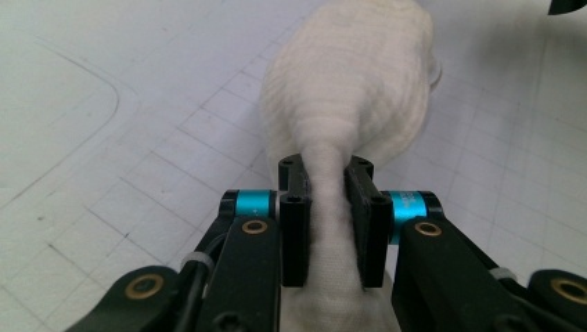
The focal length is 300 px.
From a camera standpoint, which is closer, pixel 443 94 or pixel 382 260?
pixel 382 260

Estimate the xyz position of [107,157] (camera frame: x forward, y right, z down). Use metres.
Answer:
(0.154, -0.096, -0.005)

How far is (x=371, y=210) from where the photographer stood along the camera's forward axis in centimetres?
7.6

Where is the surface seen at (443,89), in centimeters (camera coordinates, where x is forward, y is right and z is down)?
(20.3, 10.2, -5.2)

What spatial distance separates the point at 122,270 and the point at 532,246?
188 mm

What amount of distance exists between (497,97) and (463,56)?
0.045 m

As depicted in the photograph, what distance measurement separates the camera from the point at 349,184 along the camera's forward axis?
0.305 feet

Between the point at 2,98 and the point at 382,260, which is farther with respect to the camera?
the point at 2,98

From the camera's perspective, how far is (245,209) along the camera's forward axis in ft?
0.272

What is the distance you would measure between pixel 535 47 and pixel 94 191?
0.322m

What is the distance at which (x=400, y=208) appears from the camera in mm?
79

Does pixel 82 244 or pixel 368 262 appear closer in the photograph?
pixel 368 262

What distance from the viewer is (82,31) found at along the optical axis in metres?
0.210

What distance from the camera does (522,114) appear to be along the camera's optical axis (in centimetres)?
19.5

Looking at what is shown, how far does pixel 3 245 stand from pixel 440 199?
0.202 m

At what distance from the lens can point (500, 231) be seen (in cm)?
14.7

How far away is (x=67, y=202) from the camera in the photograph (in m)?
0.139

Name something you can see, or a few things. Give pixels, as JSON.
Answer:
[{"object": "cloth", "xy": [353, 89]}]
